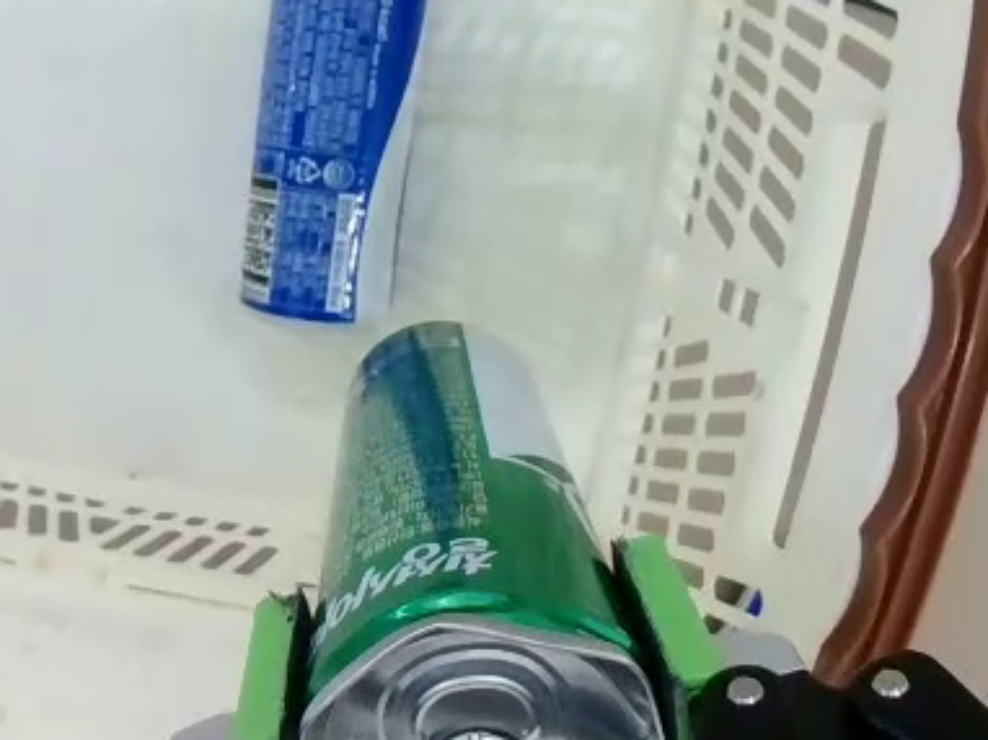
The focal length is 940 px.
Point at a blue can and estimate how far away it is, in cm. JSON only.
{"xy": [337, 112], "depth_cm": 28.4}
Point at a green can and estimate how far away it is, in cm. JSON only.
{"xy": [472, 583], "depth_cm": 11.0}
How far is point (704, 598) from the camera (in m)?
0.241
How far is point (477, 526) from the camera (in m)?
0.124
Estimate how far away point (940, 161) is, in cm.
15.8
